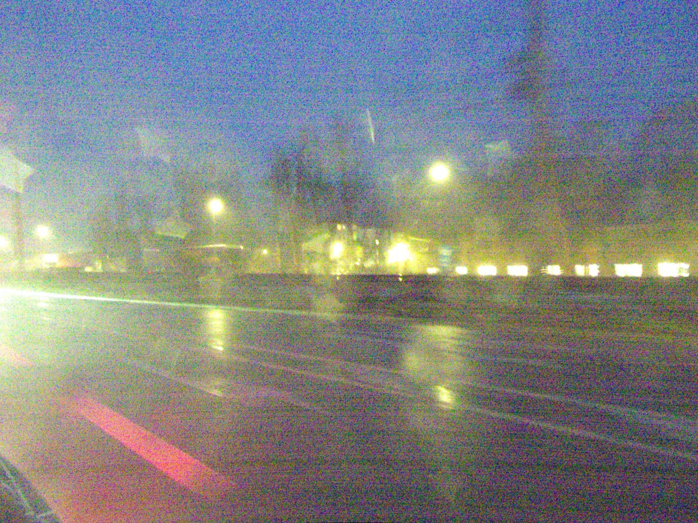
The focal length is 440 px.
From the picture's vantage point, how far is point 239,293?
19.6 m

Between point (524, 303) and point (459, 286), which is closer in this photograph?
point (524, 303)

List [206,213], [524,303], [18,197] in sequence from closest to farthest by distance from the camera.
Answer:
[524,303] → [18,197] → [206,213]

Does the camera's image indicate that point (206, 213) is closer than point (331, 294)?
No

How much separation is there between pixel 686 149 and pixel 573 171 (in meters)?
8.25

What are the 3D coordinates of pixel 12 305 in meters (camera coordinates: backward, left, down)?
(-19.99, 15.26, 1.95)

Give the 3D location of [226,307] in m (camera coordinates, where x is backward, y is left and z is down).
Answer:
(-16.55, 4.64, 1.70)

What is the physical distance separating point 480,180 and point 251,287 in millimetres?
34614

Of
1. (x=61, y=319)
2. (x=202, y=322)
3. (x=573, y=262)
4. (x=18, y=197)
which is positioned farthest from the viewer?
(x=18, y=197)

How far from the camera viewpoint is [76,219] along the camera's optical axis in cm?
4872

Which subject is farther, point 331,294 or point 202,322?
point 331,294

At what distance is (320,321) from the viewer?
489 inches

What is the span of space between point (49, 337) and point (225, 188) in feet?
209

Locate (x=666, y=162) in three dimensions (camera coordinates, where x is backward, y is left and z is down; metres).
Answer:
(-36.68, -27.08, -8.23)

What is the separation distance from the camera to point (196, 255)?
61326 mm

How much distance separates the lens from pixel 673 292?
36.7ft

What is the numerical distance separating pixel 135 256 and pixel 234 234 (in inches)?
650

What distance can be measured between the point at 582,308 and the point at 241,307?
11253mm

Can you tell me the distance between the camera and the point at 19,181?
146 ft

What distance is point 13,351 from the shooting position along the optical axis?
8.26m

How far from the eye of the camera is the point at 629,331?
9.01 meters

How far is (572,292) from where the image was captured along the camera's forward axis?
13.8 metres

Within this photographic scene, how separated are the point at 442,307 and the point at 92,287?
2553 cm
